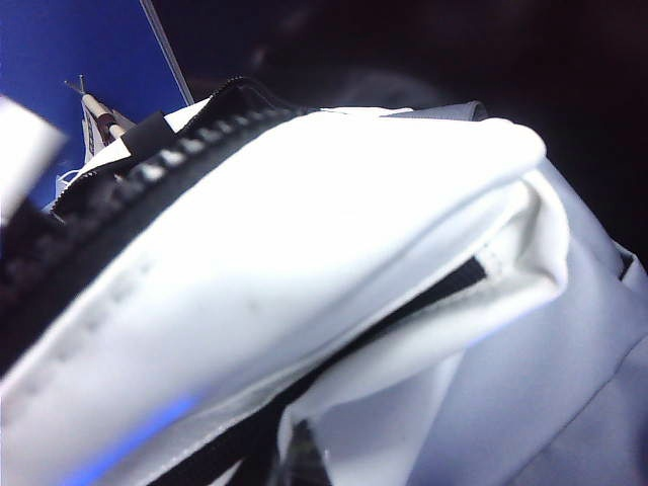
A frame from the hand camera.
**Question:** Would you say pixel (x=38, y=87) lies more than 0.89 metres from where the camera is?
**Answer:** Nope.

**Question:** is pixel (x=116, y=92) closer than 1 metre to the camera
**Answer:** Yep.

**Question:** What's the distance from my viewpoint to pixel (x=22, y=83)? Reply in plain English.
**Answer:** The distance between the lens and pixel (x=22, y=83) is 0.530 metres.

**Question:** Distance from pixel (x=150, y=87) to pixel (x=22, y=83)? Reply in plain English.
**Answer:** The distance of pixel (x=22, y=83) from pixel (x=150, y=87) is about 0.170 metres.

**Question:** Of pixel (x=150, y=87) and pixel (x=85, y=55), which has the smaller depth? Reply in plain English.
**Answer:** Of pixel (x=150, y=87) and pixel (x=85, y=55), the lower depth value goes to pixel (x=85, y=55).

